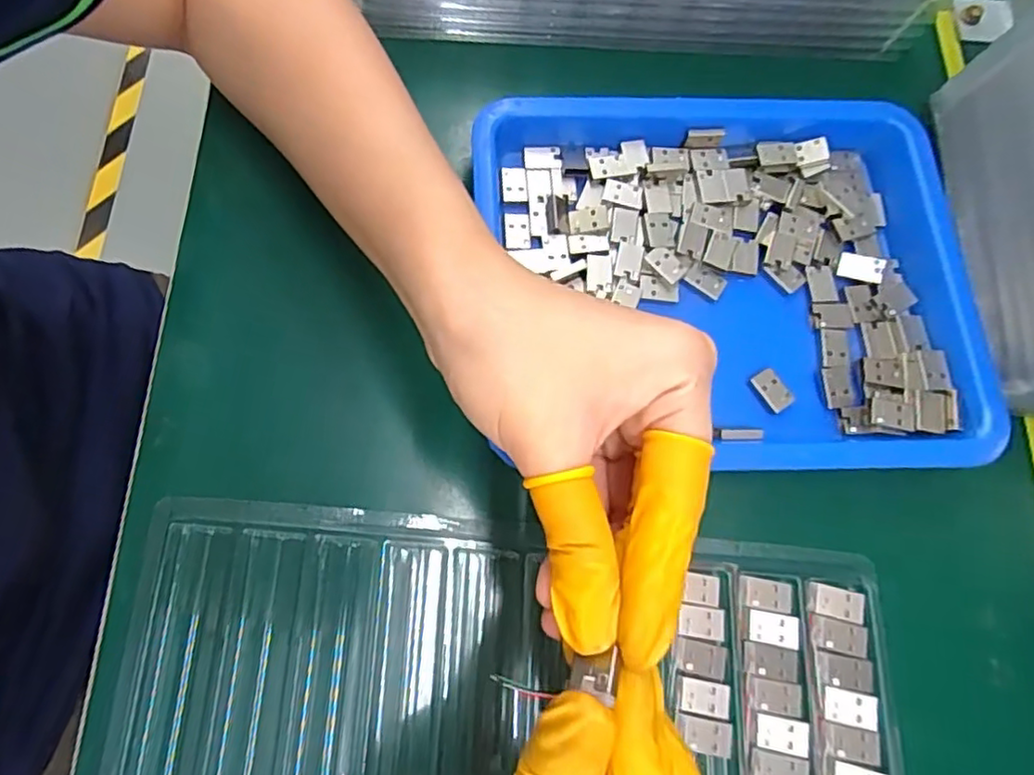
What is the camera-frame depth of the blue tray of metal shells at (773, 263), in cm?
28.6
